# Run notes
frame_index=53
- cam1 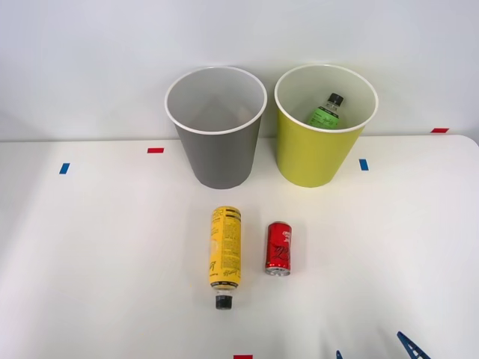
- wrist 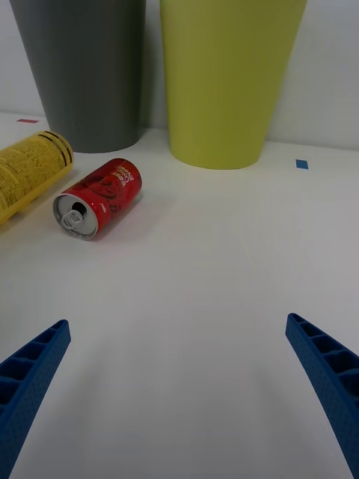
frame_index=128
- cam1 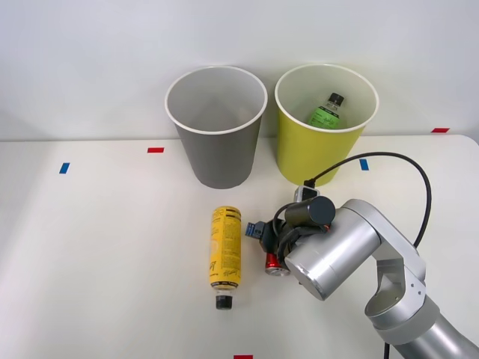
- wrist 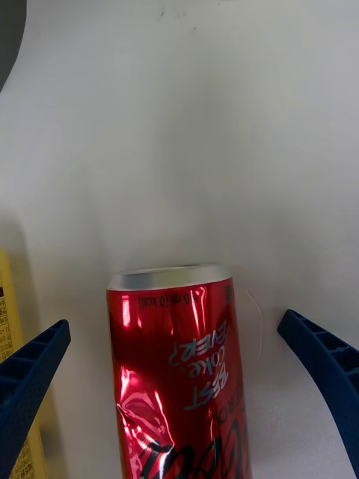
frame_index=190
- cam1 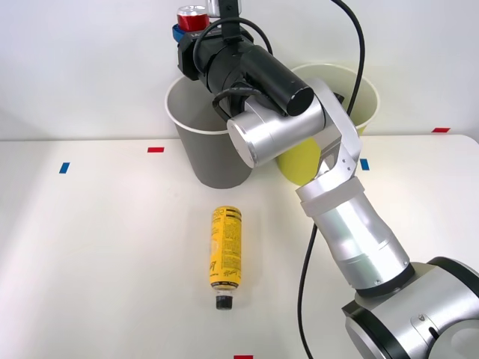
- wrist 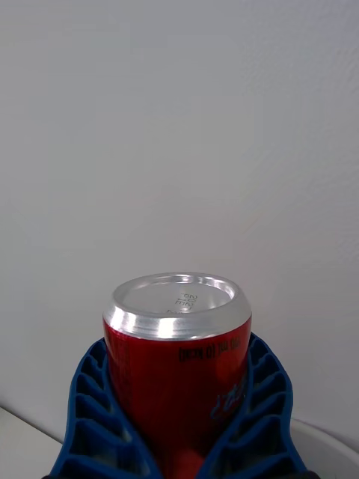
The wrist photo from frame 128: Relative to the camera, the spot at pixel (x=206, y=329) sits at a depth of 101 millimetres.
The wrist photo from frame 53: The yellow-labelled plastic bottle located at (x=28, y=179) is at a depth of 327 millimetres.
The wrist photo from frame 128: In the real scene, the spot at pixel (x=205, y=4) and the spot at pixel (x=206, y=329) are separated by 161 millimetres, point to point.
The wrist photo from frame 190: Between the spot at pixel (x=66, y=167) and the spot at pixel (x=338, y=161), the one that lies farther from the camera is the spot at pixel (x=66, y=167).
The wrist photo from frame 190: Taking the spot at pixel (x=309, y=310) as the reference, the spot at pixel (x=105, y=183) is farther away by 38 millimetres.
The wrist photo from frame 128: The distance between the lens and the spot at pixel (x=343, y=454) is 131 millimetres.
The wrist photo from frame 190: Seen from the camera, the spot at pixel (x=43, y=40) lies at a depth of 206 millimetres.
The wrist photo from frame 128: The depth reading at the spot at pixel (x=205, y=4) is 151 millimetres.
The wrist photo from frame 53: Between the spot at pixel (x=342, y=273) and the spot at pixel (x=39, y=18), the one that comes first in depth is the spot at pixel (x=342, y=273).
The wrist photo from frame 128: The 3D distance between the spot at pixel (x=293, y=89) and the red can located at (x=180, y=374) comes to 136 millimetres.
